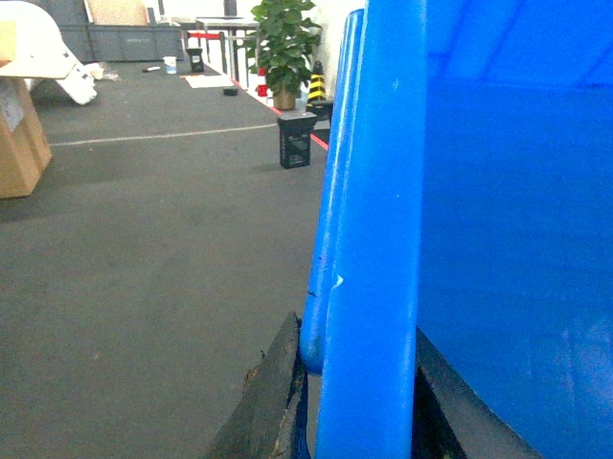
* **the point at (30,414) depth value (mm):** 423
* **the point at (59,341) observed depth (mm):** 518
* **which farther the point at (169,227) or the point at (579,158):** point at (169,227)
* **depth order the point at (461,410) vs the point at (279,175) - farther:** point at (279,175)
